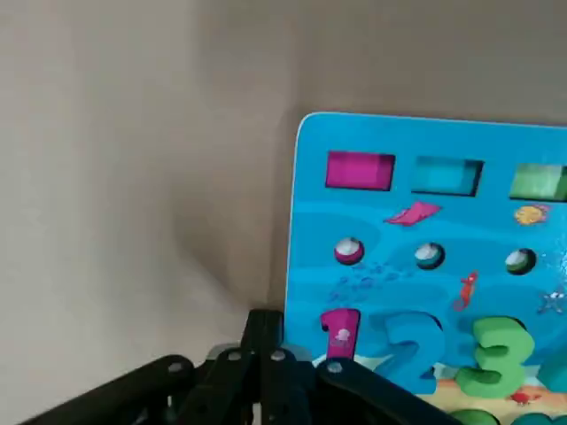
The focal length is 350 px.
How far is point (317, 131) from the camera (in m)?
0.119
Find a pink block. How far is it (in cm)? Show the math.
Location: (355, 170)
Opposite edges: (327, 168), (391, 172)
Size in pixels = √((391 − 327)² + (172 − 168)²) = 64 px
Actual size ≈ 2.4 cm
Distance = focal length × actual size / size in pixels = 350 × 2.4 / 64 = 13.1 cm
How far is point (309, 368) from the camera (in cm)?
10.4
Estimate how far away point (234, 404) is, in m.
0.090
